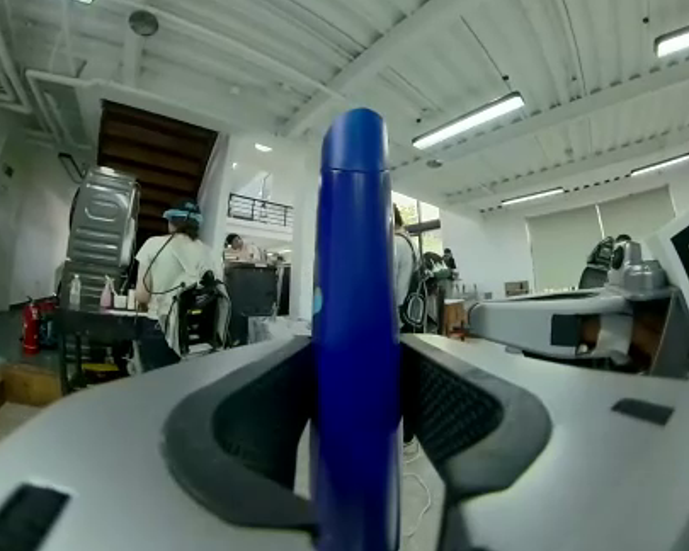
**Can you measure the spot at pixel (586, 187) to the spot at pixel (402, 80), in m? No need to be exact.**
4.76 metres.

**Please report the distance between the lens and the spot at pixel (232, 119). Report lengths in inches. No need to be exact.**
84 inches.

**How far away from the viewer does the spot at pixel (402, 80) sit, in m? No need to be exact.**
1.85 metres.

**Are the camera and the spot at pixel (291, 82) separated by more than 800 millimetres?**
Yes.

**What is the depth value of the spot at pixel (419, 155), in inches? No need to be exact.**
131 inches.

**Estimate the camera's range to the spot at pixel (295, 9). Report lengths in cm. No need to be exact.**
114 centimetres.

